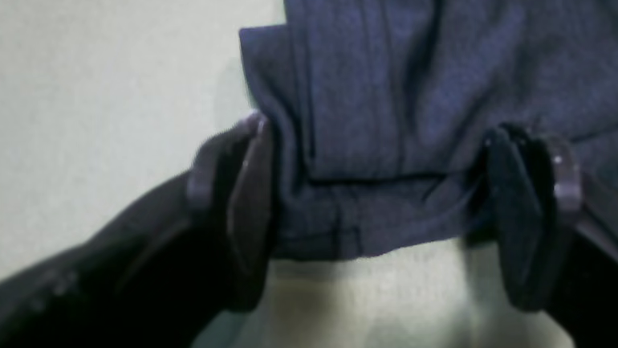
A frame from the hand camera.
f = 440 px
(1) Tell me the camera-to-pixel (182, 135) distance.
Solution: around 11.7 cm
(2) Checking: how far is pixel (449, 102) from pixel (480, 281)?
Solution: around 4.8 cm
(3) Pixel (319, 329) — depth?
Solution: around 11.0 cm
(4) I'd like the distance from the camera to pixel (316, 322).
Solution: around 11.1 cm
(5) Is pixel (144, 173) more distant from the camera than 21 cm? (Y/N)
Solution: N
